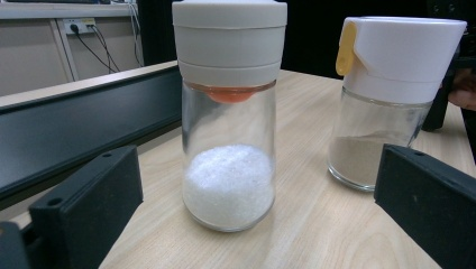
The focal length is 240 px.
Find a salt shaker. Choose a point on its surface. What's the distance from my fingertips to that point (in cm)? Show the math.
Where the fingertips would meet: pixel (260, 148), depth ≈ 11.2 cm
Salt shaker: pixel (228, 30), depth ≈ 9.7 cm
Forward = object depth - fingertip depth = 9.7 - 11.2 = -1.5 cm
Right of the fingertips ≈ -1.4 cm
Down from the fingertips ≈ -4.8 cm
Total distance = sqrt(forward^2 + right^2 + down^2) = sqrt((-1.5)^2 + (-1.4)^2 + (-4.8)^2) = 5.2 cm
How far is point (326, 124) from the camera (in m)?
0.297
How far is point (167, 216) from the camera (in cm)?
16.7
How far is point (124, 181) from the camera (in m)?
0.080
